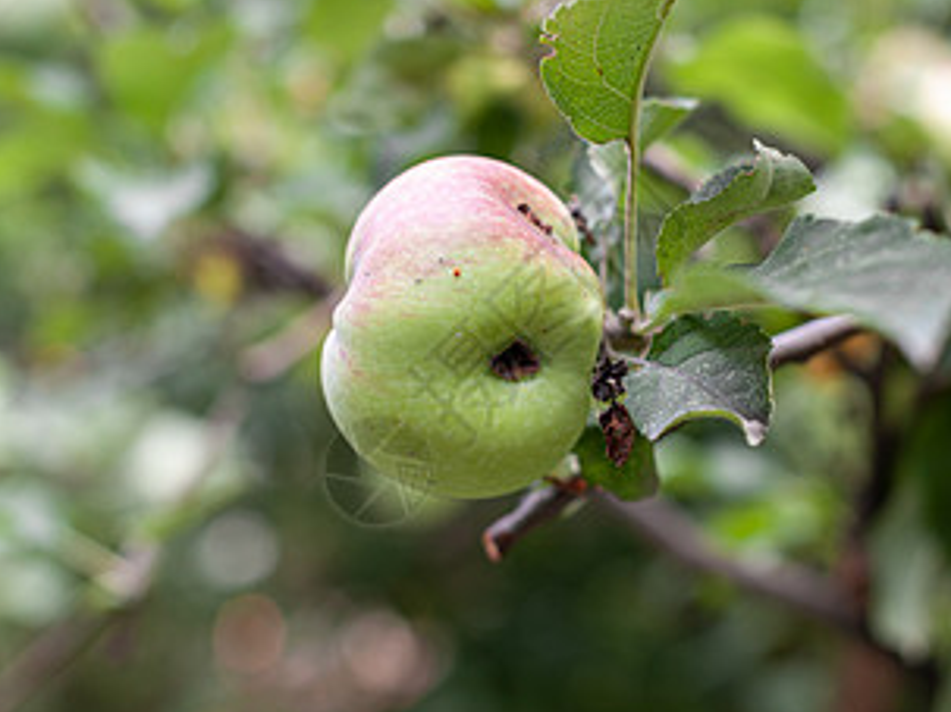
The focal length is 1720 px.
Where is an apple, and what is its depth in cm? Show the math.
Location: (462, 330)
Edges: (453, 497), (475, 158)
Apparent size = √((475 − 453)² + (497 − 158)²) = 340 px
Actual size ≈ 6.3 cm
Distance from the camera = focal length × actual size ÷ apparent size = 1720 × 6.3 ÷ 340 = 31.9 cm
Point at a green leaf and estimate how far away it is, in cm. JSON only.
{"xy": [842, 280], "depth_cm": 28.9}
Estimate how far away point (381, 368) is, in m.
0.32
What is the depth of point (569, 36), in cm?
32.0
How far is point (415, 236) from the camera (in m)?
0.32
